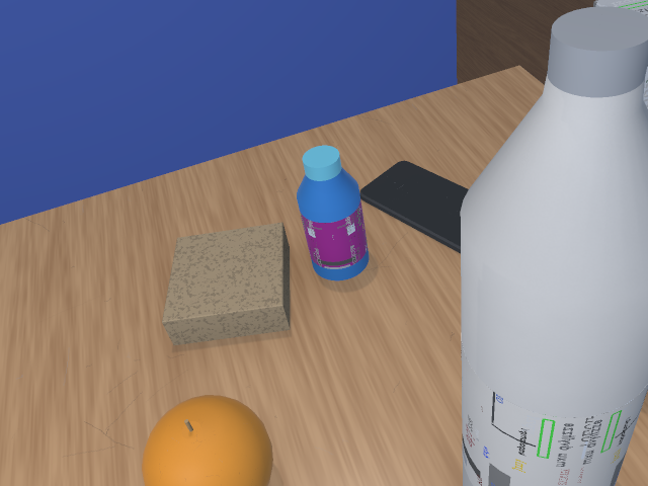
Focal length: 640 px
<question>Along the viewing direction, how far away is the phone at (419,200)? Reply in plain English.</question>
<answer>The scene depth at the phone at (419,200) is 61.6 centimeters.</answer>
<question>What's the distance to the box at (229,285) from the camera position? Reply in plain English.</question>
<answer>The box at (229,285) sits 53.7 centimeters from the camera.</answer>
<question>Depth to the bottle at (561,269), please. Reply in plain English.</question>
<answer>The bottle at (561,269) sits 22.2 centimeters from the camera.</answer>
<question>Which one is farther, camera-wise: the point at (534,279) or the point at (319,311)? Reply in plain English.</question>
<answer>Of the point at (534,279) and the point at (319,311), the one sitting further away is the point at (319,311).</answer>
<question>Say the depth of the point at (184,129). Reply in plain English.</question>
<answer>The distance between the lens and the point at (184,129) is 92.3 centimeters.</answer>
<question>How far is the point at (569,68) from me, looking through this camera? Reply in plain English.</question>
<answer>The range from the camera to the point at (569,68) is 19.9 centimeters.</answer>
